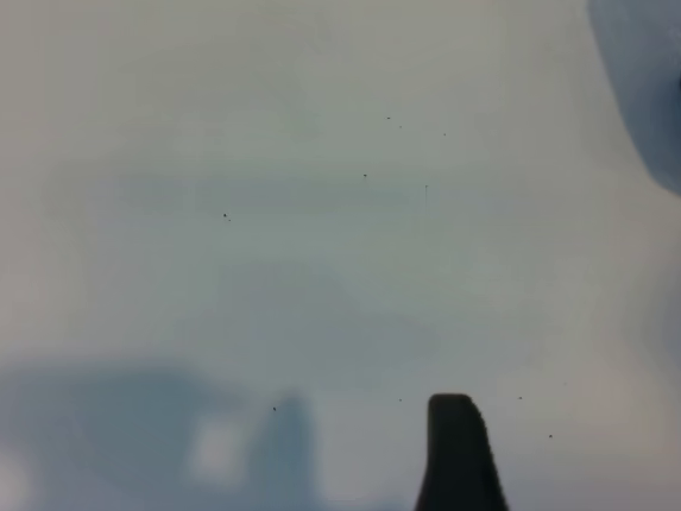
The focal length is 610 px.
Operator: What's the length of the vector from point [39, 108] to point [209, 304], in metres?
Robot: Best guess: 0.135m.
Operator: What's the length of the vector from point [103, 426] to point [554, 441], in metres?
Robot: Best guess: 0.174m.
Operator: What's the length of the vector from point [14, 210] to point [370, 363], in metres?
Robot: Best guess: 0.171m.
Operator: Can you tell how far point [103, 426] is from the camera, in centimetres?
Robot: Close to 23.7cm.
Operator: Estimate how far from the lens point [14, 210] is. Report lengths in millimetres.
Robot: About 273mm from the camera.
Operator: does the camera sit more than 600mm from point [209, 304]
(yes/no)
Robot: no
